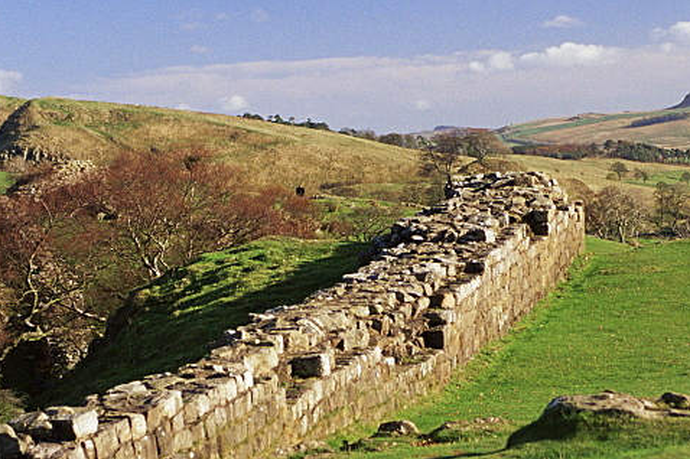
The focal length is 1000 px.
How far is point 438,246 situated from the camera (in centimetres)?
2712

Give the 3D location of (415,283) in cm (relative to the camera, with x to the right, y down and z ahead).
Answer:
(159, 123, 2254)

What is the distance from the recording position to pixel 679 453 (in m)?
10.5

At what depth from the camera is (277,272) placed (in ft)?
103

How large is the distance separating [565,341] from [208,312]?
954 cm

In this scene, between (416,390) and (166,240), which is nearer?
(416,390)

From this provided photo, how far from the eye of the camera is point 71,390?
25298mm

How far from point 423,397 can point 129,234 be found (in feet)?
97.0

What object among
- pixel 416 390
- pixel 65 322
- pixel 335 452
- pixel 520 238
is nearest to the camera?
pixel 335 452

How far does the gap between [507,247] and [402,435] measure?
39.3ft

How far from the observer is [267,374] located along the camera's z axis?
16564 mm

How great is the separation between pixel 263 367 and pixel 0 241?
31.9m

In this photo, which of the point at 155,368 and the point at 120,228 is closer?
the point at 155,368

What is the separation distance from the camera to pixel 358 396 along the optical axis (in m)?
18.0

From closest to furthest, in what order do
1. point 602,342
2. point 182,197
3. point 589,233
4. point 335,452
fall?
point 335,452 → point 602,342 → point 182,197 → point 589,233

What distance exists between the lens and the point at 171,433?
45.9 feet

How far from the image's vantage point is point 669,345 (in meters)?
22.4

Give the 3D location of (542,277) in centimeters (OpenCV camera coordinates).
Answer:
(595, 146, 2983)

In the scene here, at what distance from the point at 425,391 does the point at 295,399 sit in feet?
14.4

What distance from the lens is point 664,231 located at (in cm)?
7263

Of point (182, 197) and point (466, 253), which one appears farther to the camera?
point (182, 197)

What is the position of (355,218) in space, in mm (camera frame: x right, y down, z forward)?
(732, -668, 63927)

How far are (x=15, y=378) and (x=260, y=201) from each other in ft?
67.9
